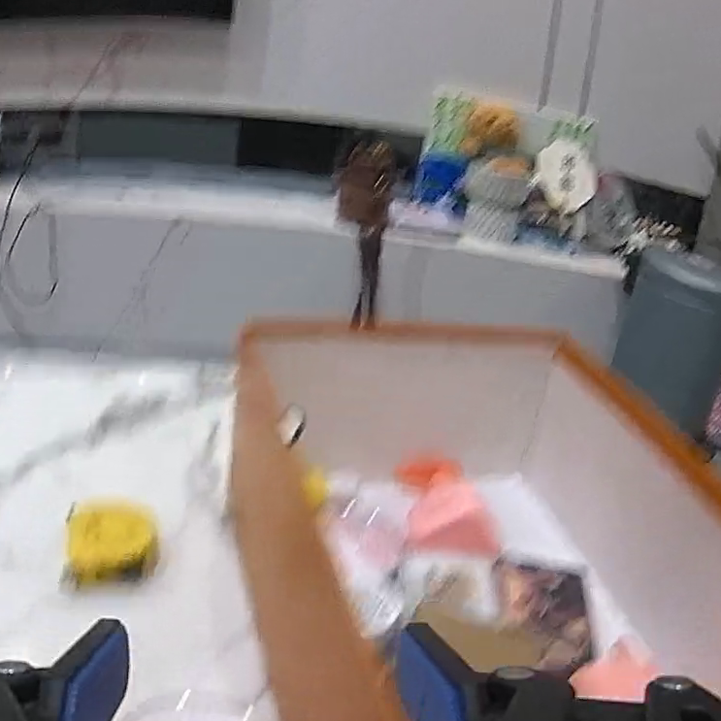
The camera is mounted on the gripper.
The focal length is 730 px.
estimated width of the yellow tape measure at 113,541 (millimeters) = 50
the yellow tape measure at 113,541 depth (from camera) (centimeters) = 37.2
